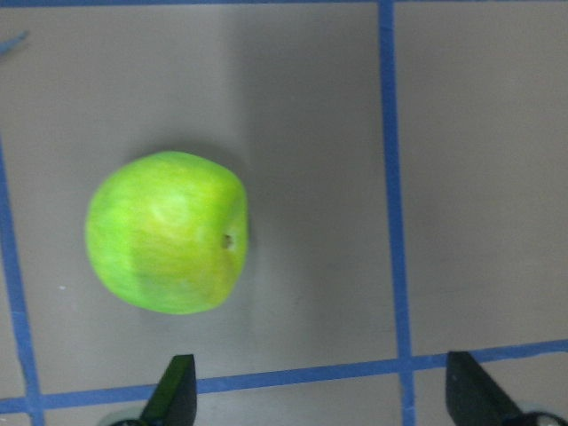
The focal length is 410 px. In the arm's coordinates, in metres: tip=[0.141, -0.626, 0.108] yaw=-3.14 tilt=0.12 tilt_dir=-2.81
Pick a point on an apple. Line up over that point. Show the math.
Apple: pixel (145, 241)
Spot straight below the gripper: (288, 292)
Error right in the picture ~ -0.074 m
Error up in the picture ~ 0.043 m
Picture right, in the arm's axes = (cos(yaw), sin(yaw)) = (cos(-3.14), sin(-3.14)) = (-1.000, -0.002)
Picture up, in the arm's axes = (-sin(yaw), cos(yaw)) = (0.002, -1.000)
Move = error right * picture right + error up * picture up = -0.074 * (-1.000, -0.002) + 0.043 * (0.002, -1.000) = (0.074, -0.043) m
Target = tip + move = (0.141, -0.626) + (0.074, -0.043) = (0.215, -0.669) m
Length of the move = sqrt(0.074**2 + (-0.043)**2) = 0.086 m
Lined up before the move (within 0.02 m)? 0.086 >= 0.02, so no
